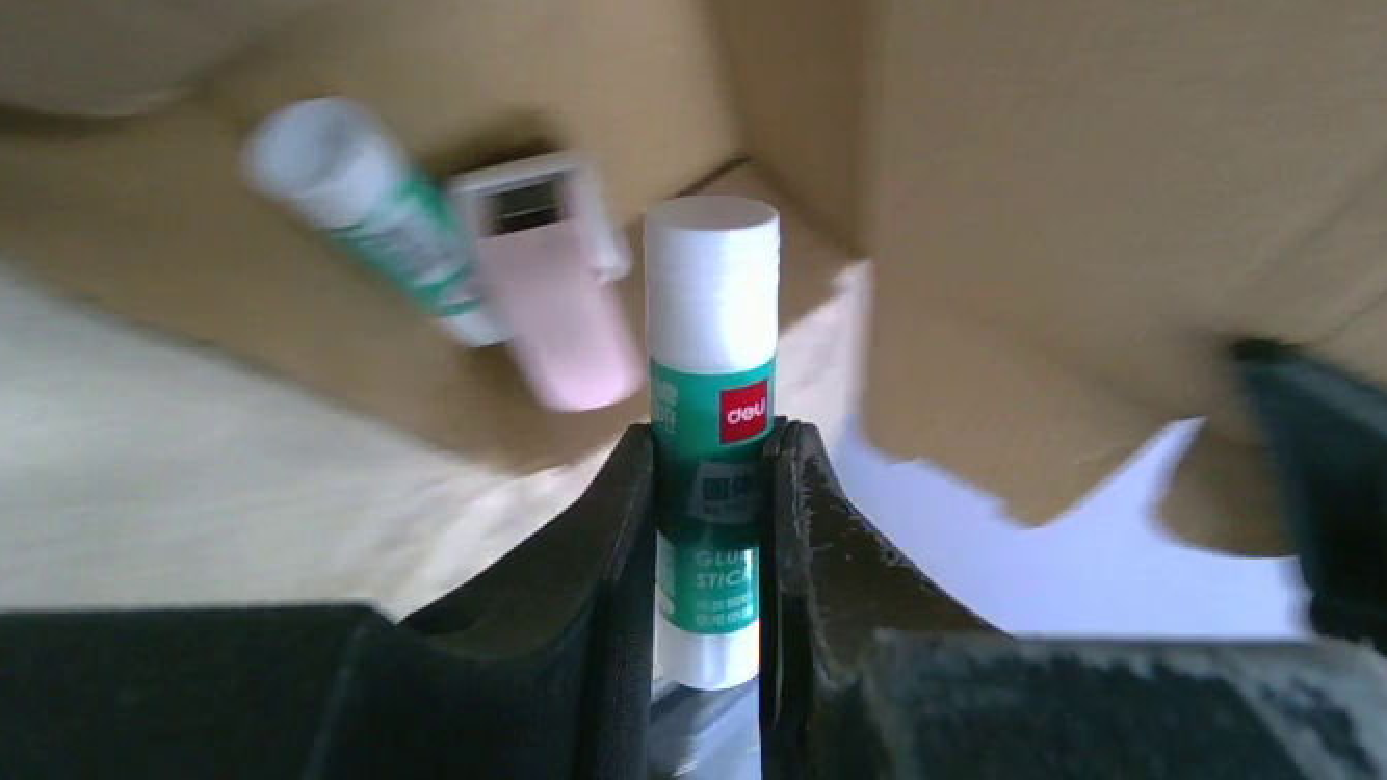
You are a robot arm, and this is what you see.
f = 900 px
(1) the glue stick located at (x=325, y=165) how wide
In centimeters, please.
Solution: Around 2.0 centimeters.
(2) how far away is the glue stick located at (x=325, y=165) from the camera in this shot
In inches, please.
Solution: Around 5.9 inches.
